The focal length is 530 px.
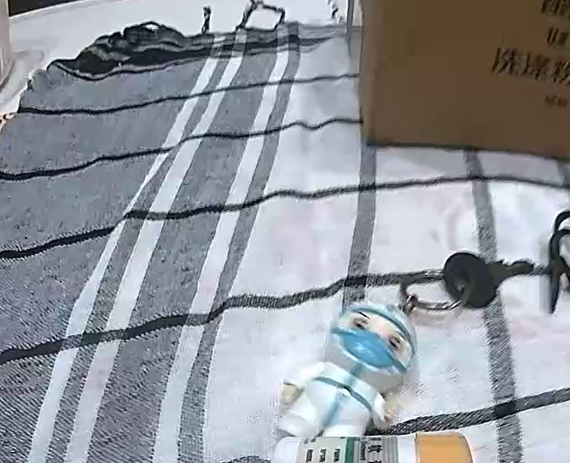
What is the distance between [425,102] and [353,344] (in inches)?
5.60

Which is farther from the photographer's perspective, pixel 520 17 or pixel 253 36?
pixel 253 36

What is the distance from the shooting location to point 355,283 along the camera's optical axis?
18.5cm

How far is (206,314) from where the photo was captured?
178 millimetres

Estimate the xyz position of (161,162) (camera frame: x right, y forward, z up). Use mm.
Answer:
(-60, 252, 36)

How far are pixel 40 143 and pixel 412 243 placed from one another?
0.211m

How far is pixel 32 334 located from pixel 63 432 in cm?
4.6

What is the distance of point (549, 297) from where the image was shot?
18.1 centimetres

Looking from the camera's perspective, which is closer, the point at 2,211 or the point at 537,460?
the point at 537,460

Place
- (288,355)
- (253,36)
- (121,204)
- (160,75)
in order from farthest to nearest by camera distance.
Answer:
(253,36), (160,75), (121,204), (288,355)

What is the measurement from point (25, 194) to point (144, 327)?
12.2cm

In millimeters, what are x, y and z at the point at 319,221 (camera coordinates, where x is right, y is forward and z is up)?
(14, 213, 4)

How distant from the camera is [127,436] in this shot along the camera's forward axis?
0.144 metres

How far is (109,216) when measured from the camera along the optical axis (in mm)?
224

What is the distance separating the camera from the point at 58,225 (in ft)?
0.730

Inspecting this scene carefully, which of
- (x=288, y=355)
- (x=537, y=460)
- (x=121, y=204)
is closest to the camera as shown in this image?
(x=537, y=460)

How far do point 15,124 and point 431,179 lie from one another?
0.243 m

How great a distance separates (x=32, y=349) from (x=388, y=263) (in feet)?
0.442

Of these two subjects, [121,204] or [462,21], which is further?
[121,204]

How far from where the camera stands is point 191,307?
0.181 meters

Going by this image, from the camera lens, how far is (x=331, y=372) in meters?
0.138

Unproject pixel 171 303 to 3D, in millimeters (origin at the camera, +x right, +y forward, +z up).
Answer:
(-40, 184, -24)

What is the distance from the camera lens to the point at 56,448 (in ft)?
0.467
